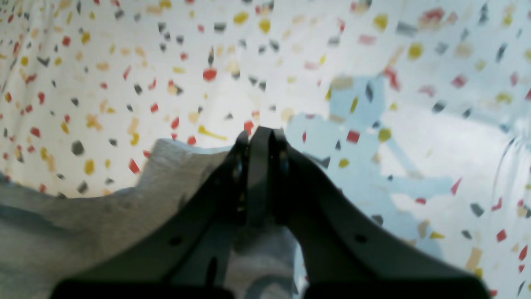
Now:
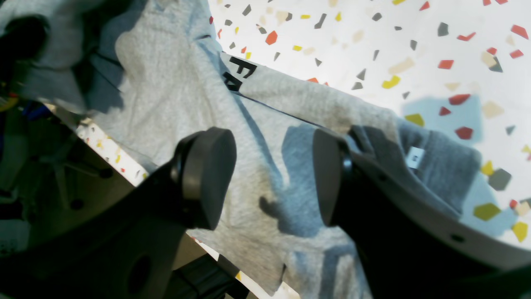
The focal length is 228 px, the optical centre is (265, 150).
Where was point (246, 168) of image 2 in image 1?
out of view
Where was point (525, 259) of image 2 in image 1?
on the gripper
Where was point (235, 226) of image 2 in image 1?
out of view
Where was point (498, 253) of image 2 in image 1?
on the gripper
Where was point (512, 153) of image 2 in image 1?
out of view
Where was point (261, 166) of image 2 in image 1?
out of view
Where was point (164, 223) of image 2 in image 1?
on the gripper
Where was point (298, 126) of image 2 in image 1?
out of view
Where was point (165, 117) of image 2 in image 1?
out of view
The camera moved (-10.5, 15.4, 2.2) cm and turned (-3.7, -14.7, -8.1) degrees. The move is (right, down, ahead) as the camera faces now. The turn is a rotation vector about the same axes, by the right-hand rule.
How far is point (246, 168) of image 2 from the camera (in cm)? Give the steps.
Match in image 1: out of view, so can't triangulate
Estimated depth ≈ 17.7 cm
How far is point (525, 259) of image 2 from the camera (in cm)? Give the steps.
Match in image 1: it moves with the camera, so can't triangulate
Estimated depth ≈ 4.4 cm
